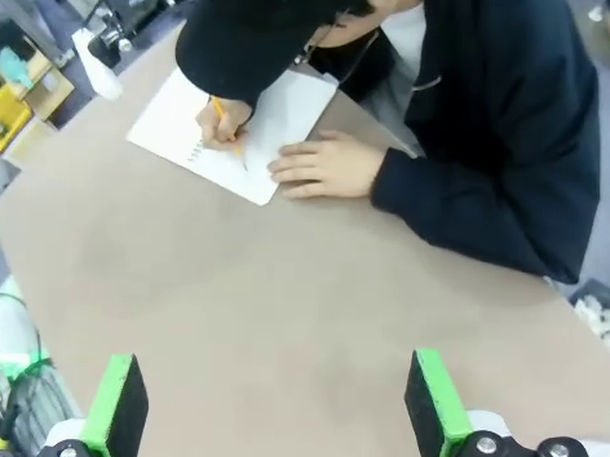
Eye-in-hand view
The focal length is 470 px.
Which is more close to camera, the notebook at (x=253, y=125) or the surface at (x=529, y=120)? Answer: surface at (x=529, y=120)
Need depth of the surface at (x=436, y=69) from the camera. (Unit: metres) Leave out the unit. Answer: 0.542
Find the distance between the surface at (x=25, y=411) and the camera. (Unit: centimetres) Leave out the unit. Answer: 75.0
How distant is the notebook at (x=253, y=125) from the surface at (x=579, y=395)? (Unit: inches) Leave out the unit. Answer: 22.5
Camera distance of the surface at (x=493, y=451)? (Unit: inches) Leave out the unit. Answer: 3.4
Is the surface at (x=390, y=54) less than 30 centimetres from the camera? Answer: Nope
